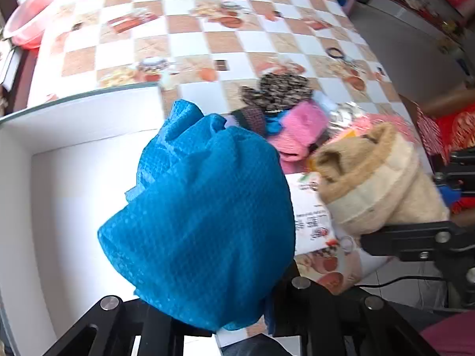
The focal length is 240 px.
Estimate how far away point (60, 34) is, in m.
0.31
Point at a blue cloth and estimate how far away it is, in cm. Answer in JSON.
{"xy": [203, 244], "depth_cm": 5.9}
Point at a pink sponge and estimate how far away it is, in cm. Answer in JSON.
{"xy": [306, 121], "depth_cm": 28.7}
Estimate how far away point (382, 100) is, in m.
0.47
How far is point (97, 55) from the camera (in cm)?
32.3
